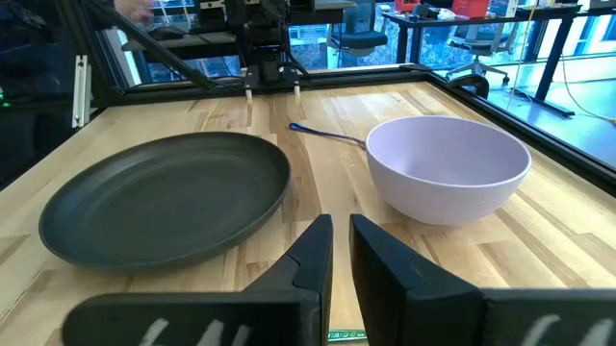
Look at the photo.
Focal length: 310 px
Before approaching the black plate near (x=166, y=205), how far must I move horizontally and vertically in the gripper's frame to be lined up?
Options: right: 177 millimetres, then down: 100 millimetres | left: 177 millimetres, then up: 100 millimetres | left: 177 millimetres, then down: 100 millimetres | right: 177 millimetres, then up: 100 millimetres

left: 177 millimetres, then down: 100 millimetres

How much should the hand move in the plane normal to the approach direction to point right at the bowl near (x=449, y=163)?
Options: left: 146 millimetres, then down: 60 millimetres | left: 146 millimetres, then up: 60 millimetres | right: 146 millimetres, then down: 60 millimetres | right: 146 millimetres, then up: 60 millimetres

right: 146 millimetres, then down: 60 millimetres

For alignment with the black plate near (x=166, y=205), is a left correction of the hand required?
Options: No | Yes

Yes

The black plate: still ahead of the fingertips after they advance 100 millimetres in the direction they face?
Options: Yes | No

Yes

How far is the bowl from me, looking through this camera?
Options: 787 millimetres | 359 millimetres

359 millimetres

